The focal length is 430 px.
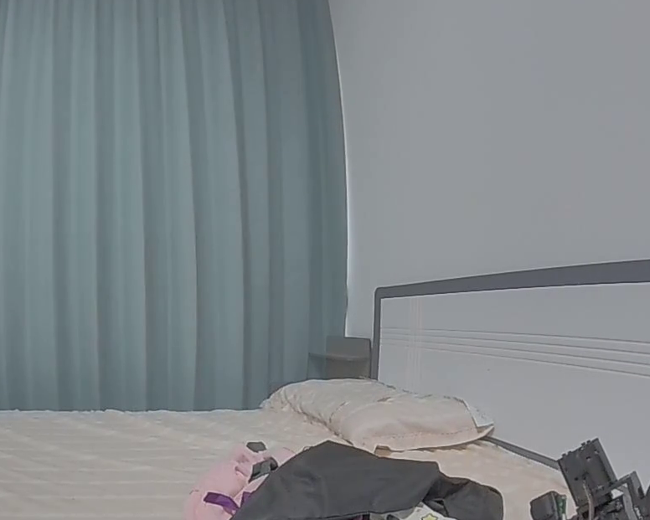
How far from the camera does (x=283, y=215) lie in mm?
2038

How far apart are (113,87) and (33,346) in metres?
1.192

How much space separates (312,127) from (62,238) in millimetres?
1249

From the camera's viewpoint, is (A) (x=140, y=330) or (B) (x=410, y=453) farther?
(A) (x=140, y=330)

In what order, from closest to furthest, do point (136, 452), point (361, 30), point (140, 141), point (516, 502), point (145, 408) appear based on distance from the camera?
point (516, 502) → point (136, 452) → point (145, 408) → point (140, 141) → point (361, 30)

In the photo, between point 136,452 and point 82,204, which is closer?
point 136,452

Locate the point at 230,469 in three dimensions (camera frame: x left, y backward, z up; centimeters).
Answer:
(13.6, -64.0, -33.3)

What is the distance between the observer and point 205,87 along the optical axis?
6.370 feet

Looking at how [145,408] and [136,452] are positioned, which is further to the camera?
[145,408]

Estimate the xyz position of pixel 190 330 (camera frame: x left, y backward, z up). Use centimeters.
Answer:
(54.2, -173.3, -28.0)

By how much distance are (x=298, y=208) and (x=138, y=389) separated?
1083 mm

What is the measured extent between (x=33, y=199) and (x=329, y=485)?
5.347ft

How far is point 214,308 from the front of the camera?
179.7cm

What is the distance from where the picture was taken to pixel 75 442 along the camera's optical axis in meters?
0.880

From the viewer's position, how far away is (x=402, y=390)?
149.5cm

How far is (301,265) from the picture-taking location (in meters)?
2.047

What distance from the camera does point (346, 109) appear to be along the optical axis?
7.091 feet

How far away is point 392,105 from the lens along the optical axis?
1.802 meters

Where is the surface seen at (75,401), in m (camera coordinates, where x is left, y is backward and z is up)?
(0.979, -1.482, -0.549)

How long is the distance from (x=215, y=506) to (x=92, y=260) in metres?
1.349

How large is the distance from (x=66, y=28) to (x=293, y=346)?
1808mm

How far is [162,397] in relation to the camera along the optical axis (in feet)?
5.397

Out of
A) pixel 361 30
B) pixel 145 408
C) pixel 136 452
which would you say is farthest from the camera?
pixel 361 30
